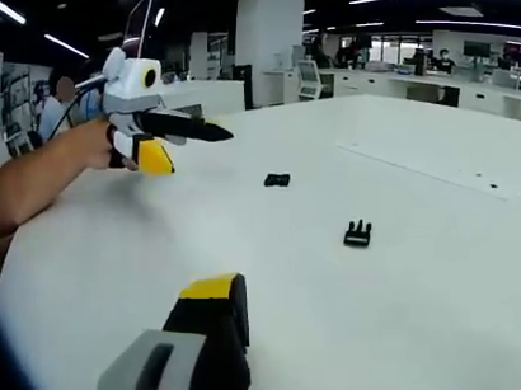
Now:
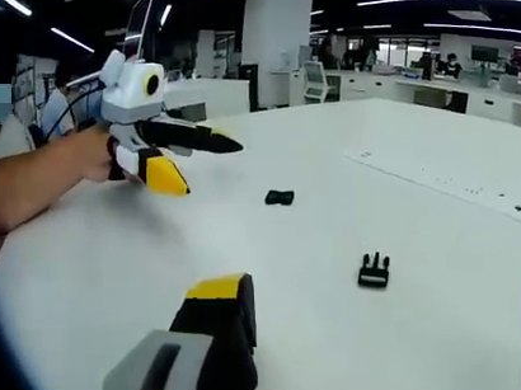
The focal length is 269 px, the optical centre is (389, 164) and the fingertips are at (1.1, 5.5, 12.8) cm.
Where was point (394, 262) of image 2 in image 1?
[376, 228]
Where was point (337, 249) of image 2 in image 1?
[329, 227]
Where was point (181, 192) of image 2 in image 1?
[167, 171]
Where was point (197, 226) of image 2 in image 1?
[194, 218]
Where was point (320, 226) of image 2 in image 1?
[313, 204]
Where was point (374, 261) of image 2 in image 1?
[358, 226]
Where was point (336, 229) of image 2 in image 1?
[326, 205]
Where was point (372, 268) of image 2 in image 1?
[356, 231]
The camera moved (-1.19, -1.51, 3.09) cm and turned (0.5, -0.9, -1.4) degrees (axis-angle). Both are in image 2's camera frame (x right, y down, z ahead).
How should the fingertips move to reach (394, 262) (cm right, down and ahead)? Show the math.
Same point in image 1: (376, 228)
Lens distortion: too large to triangulate
Depth by eye ≈ 19.2 cm
Right of the camera ≈ 0.4 cm
Down from the camera ≈ 7.3 cm
From the fingertips = (right, down, depth) − fingertips = (0.4, 7.3, 19.2) − (1.1, 5.5, 12.8) = (-0.7, 1.8, 6.4) cm
Between the fingers? no
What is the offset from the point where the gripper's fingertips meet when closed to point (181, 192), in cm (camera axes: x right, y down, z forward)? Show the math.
Same point in image 1: (167, 171)
Lens distortion: too large to triangulate
Depth by eye ≈ 17.3 cm
Right of the camera ≈ -17.3 cm
Down from the camera ≈ 2.3 cm
From the fingertips = (right, down, depth) − fingertips = (-17.3, 2.3, 17.3) − (1.1, 5.5, 12.8) = (-18.4, -3.2, 4.5) cm
Between the fingers? no
